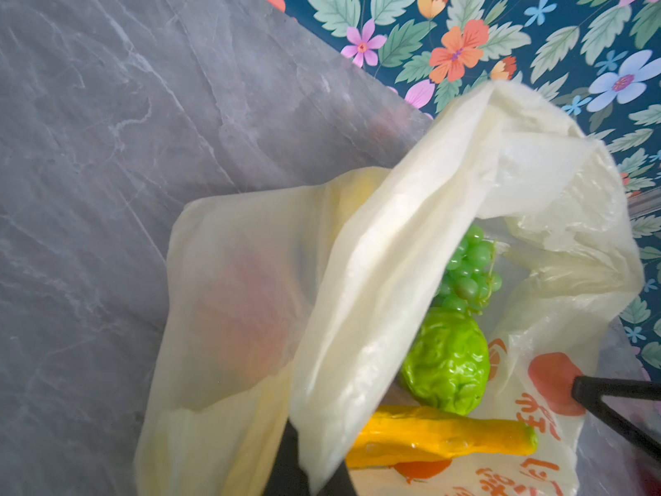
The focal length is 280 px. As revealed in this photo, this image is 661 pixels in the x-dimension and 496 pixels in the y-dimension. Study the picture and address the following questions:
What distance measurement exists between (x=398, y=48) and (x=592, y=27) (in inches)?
9.87

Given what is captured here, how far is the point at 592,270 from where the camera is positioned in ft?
0.76

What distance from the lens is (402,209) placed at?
3.28 inches

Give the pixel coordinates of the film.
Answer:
[359, 321]

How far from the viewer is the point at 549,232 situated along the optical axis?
227 millimetres

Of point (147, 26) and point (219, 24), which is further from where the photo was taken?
point (219, 24)

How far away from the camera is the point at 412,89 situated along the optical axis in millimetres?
455

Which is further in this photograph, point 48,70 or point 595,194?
point 595,194

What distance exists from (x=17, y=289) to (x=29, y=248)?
0.02 meters

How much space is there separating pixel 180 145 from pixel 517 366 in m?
0.31

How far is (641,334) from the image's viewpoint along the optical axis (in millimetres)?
627

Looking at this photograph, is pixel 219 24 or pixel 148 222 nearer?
pixel 148 222

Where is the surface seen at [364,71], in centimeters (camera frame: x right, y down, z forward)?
(4.7, -23.1, 39.4)

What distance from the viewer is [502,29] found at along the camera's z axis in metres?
0.39

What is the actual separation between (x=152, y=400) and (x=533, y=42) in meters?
0.57

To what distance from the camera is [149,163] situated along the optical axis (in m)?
0.18

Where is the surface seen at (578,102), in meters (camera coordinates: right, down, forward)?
(0.403, -0.222, 0.483)

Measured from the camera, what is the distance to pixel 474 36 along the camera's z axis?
398 mm
